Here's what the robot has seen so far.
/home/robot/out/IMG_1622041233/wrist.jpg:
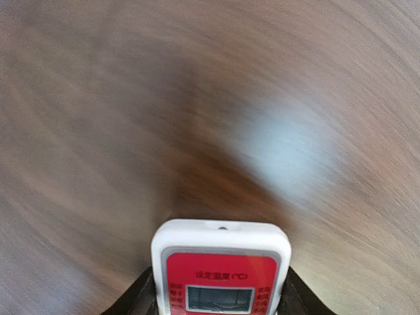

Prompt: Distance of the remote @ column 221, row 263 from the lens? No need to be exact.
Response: 73 mm

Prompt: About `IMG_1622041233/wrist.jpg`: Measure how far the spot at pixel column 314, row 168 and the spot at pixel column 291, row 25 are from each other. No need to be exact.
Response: 60 mm

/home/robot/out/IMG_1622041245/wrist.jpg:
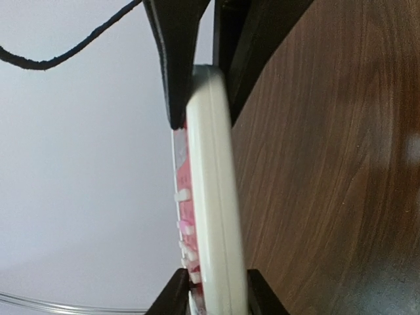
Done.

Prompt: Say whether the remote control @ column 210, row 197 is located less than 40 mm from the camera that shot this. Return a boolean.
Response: false

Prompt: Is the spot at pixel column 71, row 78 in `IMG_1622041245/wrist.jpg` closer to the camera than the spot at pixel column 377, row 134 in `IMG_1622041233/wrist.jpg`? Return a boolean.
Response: false

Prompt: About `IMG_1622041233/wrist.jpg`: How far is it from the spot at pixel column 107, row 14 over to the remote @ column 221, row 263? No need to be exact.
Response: 113 mm

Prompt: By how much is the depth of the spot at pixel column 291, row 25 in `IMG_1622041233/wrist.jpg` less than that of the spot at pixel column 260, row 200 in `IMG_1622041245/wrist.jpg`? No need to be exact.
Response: 266 mm

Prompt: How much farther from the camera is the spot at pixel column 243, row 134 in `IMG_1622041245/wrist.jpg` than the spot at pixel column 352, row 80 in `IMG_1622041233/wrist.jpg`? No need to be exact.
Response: 347 mm

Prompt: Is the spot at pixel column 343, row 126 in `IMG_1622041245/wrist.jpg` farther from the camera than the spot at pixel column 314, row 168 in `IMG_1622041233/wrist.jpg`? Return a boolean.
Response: true

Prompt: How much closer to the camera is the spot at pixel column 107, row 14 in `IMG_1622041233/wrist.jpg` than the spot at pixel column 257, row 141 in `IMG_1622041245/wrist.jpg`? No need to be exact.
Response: 299 mm

